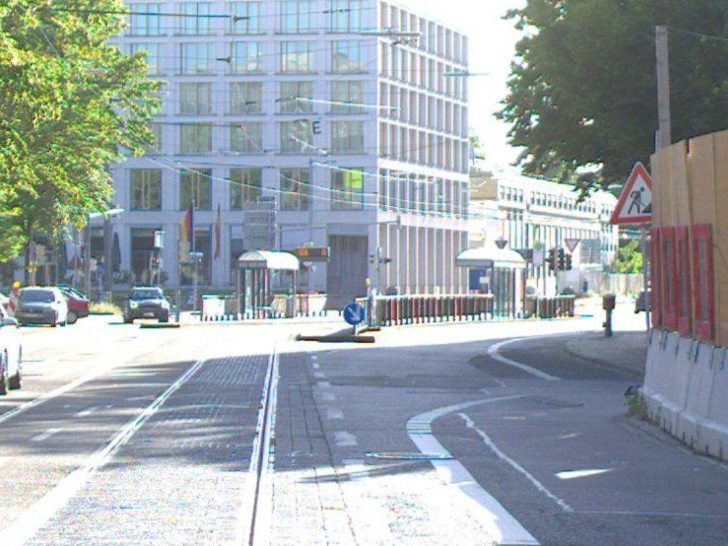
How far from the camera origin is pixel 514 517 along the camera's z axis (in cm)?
2129

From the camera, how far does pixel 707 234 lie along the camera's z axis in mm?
36123

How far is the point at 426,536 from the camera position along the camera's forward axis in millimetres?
19809

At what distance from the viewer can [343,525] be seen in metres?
20.4

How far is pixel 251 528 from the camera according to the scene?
20.1m
